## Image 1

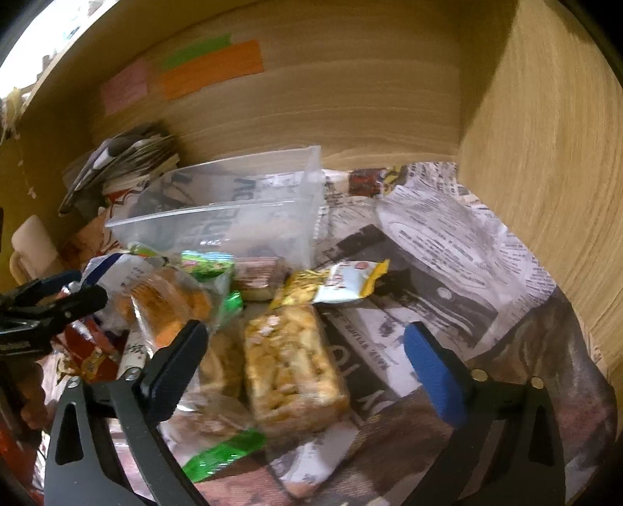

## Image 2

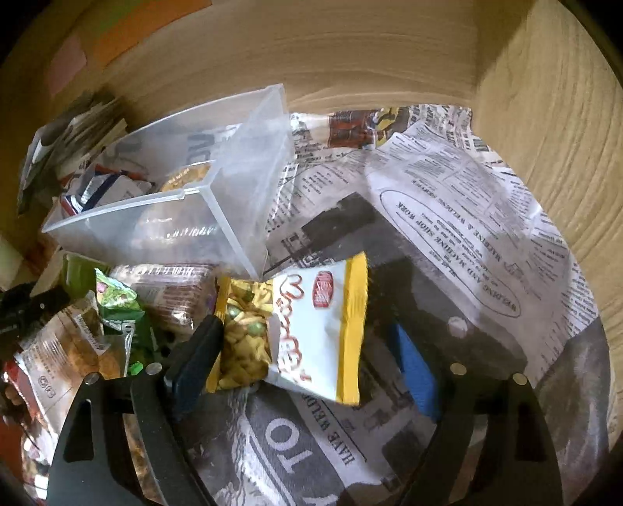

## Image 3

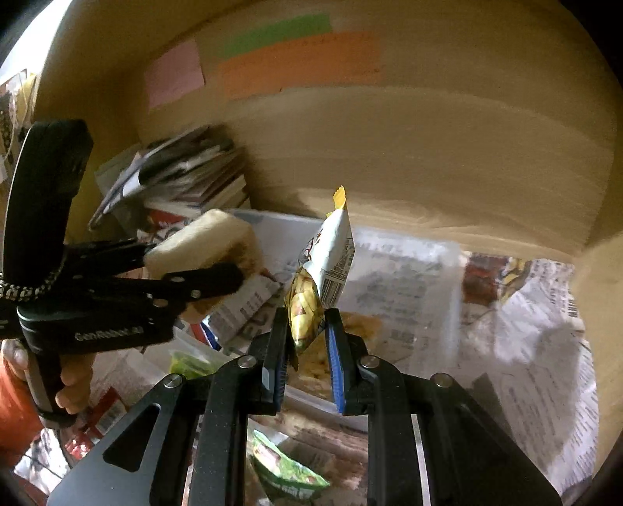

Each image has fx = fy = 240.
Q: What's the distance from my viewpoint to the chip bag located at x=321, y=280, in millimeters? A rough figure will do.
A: 109
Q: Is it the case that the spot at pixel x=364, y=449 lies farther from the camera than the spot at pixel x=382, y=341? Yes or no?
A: No
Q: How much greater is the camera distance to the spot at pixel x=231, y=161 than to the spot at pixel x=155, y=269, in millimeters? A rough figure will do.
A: 162
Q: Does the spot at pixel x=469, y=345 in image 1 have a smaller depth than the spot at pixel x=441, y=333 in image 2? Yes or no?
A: No
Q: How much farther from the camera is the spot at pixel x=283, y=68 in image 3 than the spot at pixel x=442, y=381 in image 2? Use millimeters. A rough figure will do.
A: 149
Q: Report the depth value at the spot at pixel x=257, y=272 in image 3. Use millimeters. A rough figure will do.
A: 165
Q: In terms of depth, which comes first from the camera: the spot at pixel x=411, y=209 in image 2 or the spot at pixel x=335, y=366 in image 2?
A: spot at pixel x=335, y=366 in image 2
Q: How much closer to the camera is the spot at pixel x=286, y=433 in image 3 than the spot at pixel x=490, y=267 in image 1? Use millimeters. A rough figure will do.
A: 55
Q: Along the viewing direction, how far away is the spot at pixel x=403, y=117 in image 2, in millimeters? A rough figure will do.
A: 239
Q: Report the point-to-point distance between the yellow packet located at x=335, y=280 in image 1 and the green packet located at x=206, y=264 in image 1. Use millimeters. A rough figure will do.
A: 98
